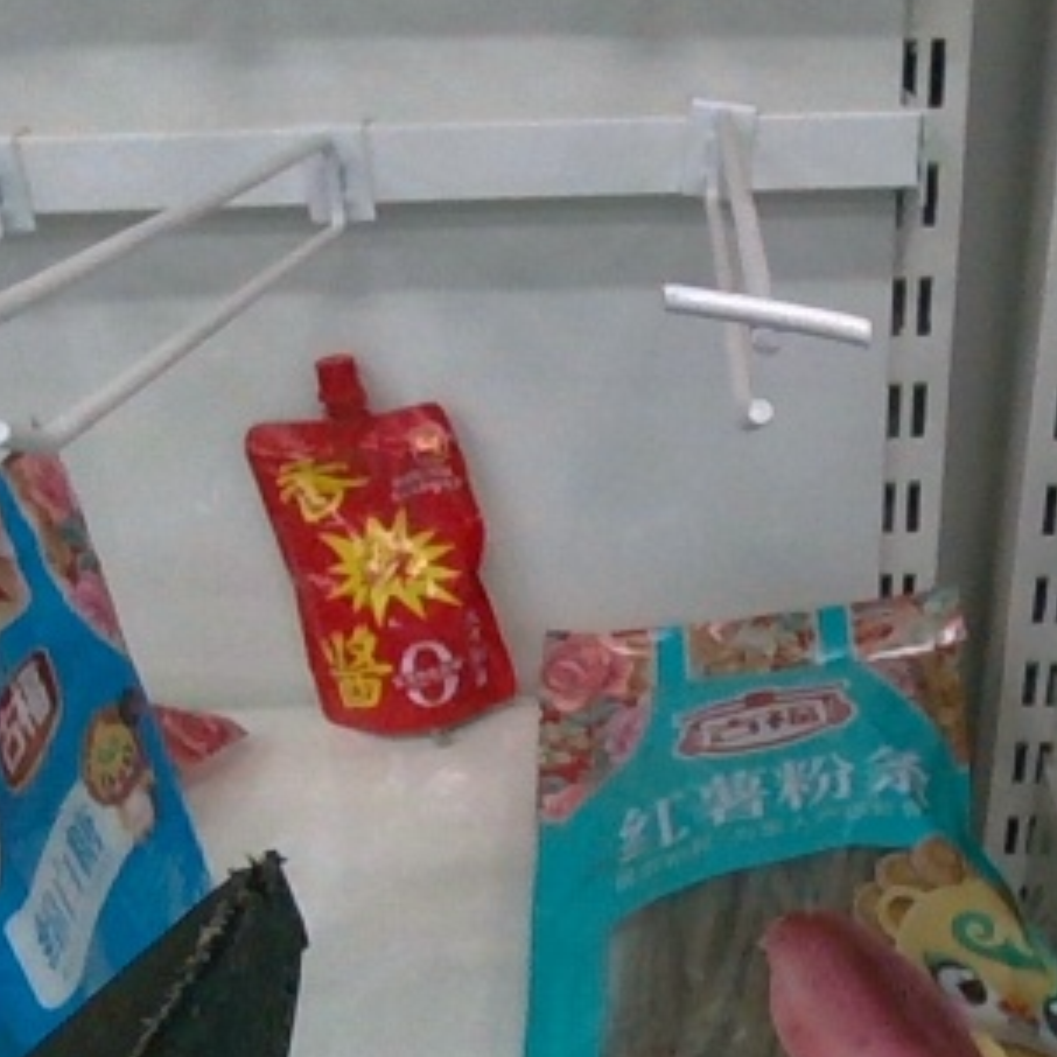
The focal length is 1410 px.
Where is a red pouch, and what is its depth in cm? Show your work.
Pixel: (365, 488)
Endpoints: (326, 358), (435, 728)
Size in pixels = sqrt((435 - 326)^2 + (728 - 358)^2) = 386 px
True size ≈ 17.6 cm
Depth = focal length * true size / size in pixels = 1410 * 17.6 / 386 = 64.3 cm
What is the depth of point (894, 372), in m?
0.638
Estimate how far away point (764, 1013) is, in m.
0.453
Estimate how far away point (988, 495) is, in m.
0.692
